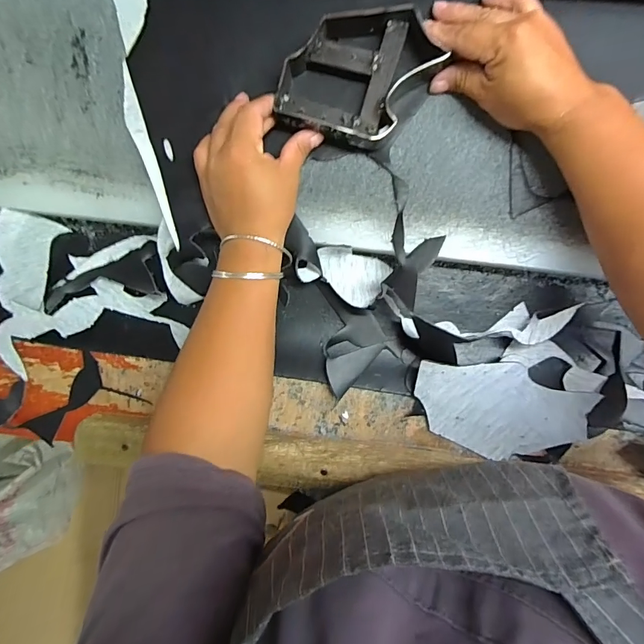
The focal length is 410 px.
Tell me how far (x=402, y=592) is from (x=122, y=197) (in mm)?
406

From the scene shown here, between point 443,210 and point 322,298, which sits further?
point 322,298

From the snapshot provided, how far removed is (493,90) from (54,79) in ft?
1.331

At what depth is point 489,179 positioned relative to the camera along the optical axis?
380 millimetres

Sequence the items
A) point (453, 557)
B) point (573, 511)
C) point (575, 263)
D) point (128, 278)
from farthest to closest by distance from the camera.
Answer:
point (128, 278), point (575, 263), point (573, 511), point (453, 557)

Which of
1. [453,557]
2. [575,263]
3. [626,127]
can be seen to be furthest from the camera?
[575,263]

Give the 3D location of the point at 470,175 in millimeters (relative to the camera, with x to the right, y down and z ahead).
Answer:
(139, -136, 381)

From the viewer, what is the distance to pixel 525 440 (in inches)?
15.90

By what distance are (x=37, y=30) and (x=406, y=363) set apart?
1.585ft

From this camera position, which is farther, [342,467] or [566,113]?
[342,467]

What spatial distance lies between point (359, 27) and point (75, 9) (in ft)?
0.886

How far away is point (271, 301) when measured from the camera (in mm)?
358

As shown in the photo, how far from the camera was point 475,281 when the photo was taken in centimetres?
41.9

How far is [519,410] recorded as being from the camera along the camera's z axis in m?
0.401

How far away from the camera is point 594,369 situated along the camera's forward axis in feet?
1.355

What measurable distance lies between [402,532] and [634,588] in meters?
0.099

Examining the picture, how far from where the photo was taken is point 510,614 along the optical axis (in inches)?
7.41

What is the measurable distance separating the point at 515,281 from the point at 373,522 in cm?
29.8

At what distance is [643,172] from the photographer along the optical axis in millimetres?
295

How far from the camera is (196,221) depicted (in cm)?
39.5

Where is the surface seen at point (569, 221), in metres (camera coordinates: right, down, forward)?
(0.226, -0.092, 0.374)

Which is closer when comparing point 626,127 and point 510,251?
point 626,127

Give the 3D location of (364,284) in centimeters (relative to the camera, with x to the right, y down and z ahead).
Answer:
(4.3, -3.8, 41.3)
